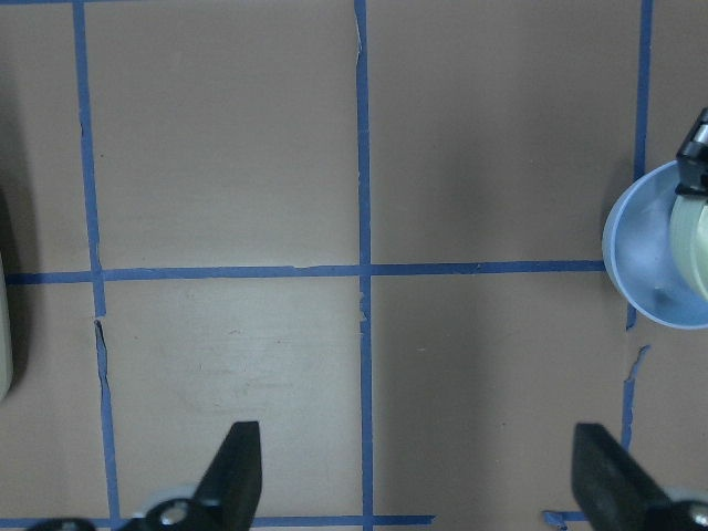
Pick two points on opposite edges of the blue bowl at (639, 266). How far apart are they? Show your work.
Physical size ≈ 11.4 cm
Edge pixels: (633, 184), (665, 324)
Size in the image = √((665 − 633)² + (324 − 184)²) = 144 px
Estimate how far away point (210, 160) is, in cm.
45.2
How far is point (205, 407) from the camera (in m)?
0.48
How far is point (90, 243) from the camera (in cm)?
46.3
